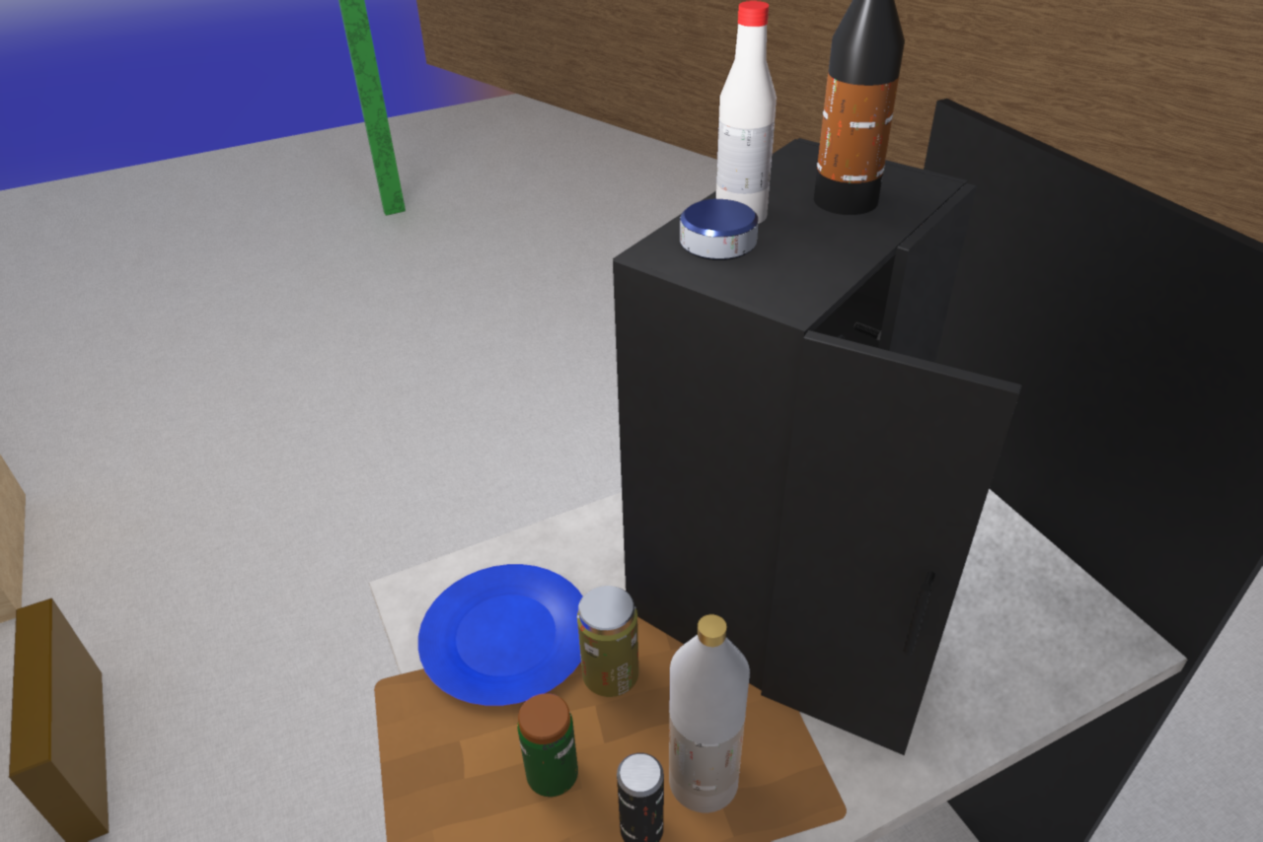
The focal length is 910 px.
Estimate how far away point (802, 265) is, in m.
0.97
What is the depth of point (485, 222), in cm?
413.1
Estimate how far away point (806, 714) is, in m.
1.22
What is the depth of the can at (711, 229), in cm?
96.9
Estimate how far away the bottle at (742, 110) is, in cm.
97.7
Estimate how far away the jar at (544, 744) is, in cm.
108.2
